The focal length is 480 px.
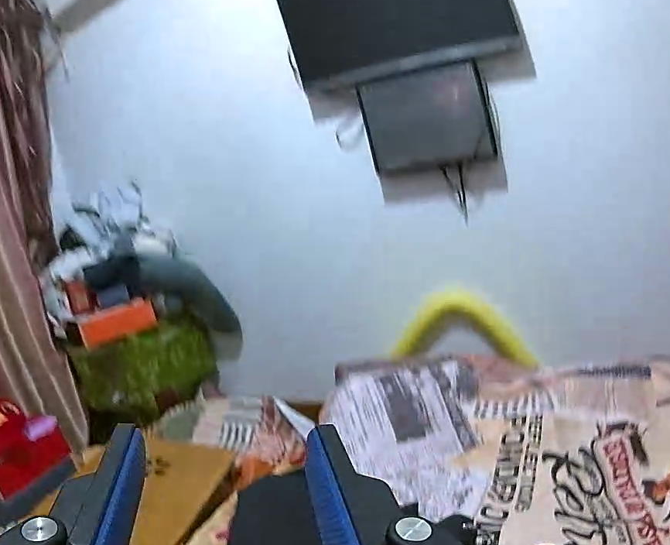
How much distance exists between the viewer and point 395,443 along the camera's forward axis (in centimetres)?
76.2

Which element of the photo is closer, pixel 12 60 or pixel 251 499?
pixel 251 499

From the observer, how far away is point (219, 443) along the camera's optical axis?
3.679 ft

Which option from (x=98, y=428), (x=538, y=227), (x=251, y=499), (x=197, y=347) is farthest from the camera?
(x=197, y=347)

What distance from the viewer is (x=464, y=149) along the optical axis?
1.419 metres

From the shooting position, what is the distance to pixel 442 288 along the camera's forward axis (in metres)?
1.628

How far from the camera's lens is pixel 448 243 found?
1587 millimetres

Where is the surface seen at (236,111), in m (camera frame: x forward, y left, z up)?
(1.716, 0.350, 0.620)

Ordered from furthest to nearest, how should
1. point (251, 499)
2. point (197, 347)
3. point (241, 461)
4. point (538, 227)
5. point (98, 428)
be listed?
point (197, 347) > point (98, 428) > point (538, 227) > point (241, 461) > point (251, 499)

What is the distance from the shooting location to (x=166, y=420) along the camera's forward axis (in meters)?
1.232

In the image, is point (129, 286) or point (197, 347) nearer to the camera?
point (129, 286)

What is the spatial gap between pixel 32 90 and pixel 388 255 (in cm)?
182.1

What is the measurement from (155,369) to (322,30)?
137.6cm

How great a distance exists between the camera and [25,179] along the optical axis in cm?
183.7

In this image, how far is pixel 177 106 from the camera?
1786mm

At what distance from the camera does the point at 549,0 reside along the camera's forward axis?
126.4 centimetres

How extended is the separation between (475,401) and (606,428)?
0.260 m

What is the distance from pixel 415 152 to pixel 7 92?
1814mm

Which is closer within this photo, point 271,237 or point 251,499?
point 251,499

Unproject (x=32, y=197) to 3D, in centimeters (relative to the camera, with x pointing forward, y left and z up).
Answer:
(186.7, 137.2, 38.8)

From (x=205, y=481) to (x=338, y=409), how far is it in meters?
0.319

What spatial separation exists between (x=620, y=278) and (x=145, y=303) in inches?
66.01

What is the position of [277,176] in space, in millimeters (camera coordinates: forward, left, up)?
(1727, 204, 356)
